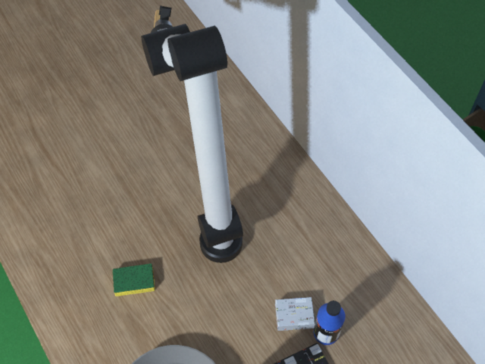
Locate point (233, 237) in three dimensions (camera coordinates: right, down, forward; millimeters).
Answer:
(-20, 128, 1643)

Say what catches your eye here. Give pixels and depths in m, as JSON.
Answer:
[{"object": "sponge", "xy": [133, 280], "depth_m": 1.662}]

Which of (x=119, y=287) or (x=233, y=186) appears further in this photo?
(x=233, y=186)

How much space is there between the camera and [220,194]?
1.52m

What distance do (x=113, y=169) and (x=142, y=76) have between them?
1.034ft

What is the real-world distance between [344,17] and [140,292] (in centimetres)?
77.6

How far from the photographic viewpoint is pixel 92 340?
63.58 inches

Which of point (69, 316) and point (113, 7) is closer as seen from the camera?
point (69, 316)

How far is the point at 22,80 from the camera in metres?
2.00

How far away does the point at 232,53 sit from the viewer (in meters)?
2.02

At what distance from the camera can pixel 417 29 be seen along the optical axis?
10.866 feet

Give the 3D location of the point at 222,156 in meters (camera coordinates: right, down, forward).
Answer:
(-0.041, -0.051, 1.447)

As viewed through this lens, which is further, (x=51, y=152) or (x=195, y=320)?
(x=51, y=152)

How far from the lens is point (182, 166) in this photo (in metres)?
1.86

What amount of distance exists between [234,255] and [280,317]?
190mm

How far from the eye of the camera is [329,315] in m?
1.50

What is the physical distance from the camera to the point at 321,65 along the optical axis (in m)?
1.57

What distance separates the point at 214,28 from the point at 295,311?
69.6 centimetres
